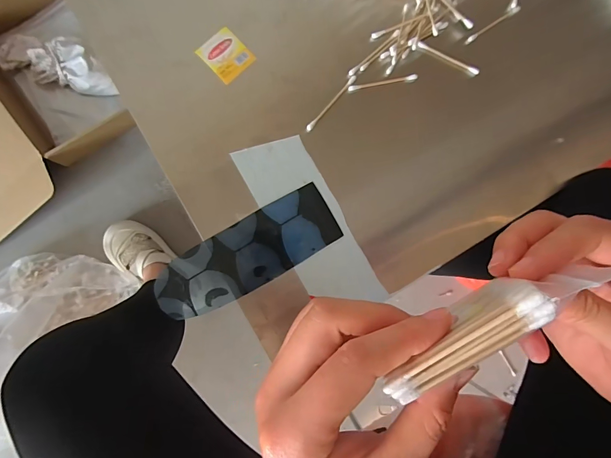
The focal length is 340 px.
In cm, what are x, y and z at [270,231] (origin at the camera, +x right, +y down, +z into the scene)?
(-3.3, 0.2, 32.1)

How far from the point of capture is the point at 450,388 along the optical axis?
0.15 m

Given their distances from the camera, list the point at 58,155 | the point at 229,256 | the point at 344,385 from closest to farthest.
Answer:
the point at 344,385 → the point at 229,256 → the point at 58,155

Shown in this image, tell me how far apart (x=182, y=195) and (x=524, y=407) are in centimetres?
40.2

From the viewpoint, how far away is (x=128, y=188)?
73.7 centimetres

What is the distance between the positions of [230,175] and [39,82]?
699 millimetres

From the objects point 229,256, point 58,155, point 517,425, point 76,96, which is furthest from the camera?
point 76,96

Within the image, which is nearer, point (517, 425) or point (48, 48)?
point (517, 425)

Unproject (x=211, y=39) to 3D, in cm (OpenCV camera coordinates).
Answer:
(-8.9, -18.0, 32.5)

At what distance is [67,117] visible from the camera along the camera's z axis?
2.398 feet

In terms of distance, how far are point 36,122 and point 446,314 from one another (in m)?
0.89

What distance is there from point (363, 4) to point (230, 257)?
303 millimetres

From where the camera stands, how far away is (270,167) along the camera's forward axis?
321 millimetres

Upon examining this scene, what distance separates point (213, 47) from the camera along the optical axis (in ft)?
1.06

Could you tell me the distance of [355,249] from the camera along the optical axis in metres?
0.32

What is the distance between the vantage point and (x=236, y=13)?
33.2 cm

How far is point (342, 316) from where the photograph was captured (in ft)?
0.50

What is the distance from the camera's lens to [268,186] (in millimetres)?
322

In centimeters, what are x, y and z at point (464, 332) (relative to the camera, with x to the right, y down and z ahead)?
(6.4, 4.2, 13.8)

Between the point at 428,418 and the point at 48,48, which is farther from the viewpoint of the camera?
the point at 48,48

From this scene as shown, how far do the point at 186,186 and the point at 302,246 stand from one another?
4.75 inches

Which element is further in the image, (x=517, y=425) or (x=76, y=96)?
(x=76, y=96)

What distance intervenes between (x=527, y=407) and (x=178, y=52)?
19.28 inches
